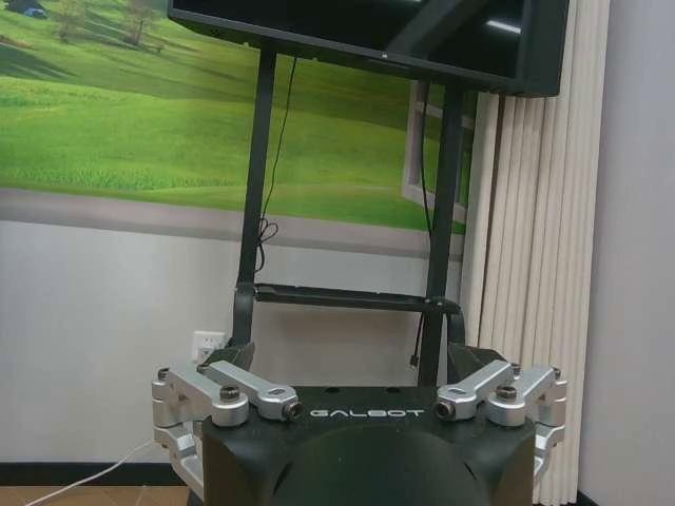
For the log: distance between the pale curtain seen at (517, 242) and the spot at pixel (420, 344)? In millimeters, please. Roughly is fine. Just the number.
385
How far would I have to move to get from the spot at pixel (110, 231) to the spot at pixel (214, 110) in a straight line? In millimeters, please. Roughly is fine. Just the number.
426
How far does the camera sit from the pale curtain seen at (517, 242)? In millimeters, please. Roughly is fine. Just the number.
1124
Along the viewing direction, how far away is the spot at pixel (420, 344)? In millimeters, please. Roughly is fine. Just the number.
1155
What distance is the spot at pixel (359, 248) from the camera at? In millimeters, please. Roughly is fine. Just the number.
1196
what is distance of the spot at pixel (214, 110) to the camera
In millimeters, please. Roughly is fine. Just the number.
1115
what depth is the spot at pixel (599, 218) at
In millimeters, please. Roughly is fine. Just the number.
1179
